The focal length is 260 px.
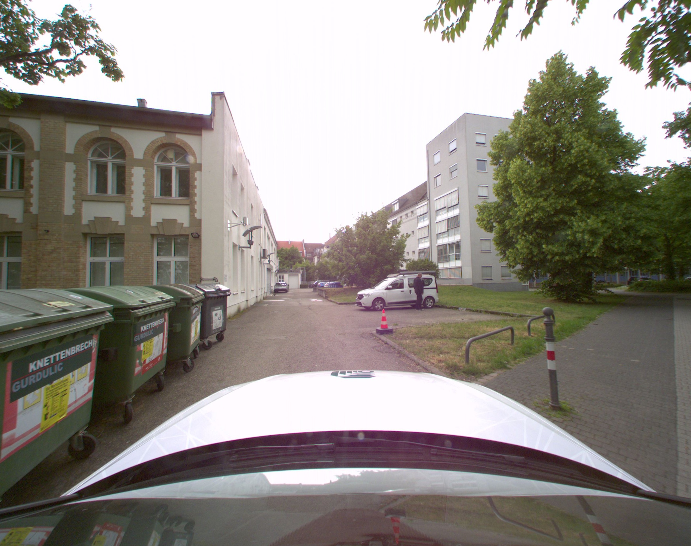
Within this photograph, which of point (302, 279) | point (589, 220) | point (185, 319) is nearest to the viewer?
point (185, 319)

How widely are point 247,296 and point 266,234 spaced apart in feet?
54.1

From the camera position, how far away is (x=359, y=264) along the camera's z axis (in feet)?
83.4

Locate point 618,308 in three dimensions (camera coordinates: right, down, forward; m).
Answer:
(12.06, 1.55, 11.52)

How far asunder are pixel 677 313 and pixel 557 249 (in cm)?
437

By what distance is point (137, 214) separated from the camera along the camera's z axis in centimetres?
973

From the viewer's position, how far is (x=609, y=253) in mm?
12039

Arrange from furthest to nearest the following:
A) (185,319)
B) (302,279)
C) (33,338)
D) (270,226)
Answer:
1. (302,279)
2. (270,226)
3. (185,319)
4. (33,338)

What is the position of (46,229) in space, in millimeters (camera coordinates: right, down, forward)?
(-10162, -1467, 9062)

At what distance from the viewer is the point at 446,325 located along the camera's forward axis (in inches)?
284

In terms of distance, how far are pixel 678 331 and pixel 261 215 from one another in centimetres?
2378

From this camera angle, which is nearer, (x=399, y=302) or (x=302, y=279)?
(x=399, y=302)

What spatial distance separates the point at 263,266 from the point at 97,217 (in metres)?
15.9

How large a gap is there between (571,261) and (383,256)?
548 inches

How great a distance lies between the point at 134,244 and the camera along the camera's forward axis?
9695mm

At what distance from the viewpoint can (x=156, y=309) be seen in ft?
12.7

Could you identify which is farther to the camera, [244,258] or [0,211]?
[244,258]

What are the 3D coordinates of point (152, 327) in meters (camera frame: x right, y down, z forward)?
(-2.38, 0.66, 3.30)

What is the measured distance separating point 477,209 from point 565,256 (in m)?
5.92

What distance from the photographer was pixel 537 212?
1309cm

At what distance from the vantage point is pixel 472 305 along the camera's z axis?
1365cm

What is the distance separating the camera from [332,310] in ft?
45.4
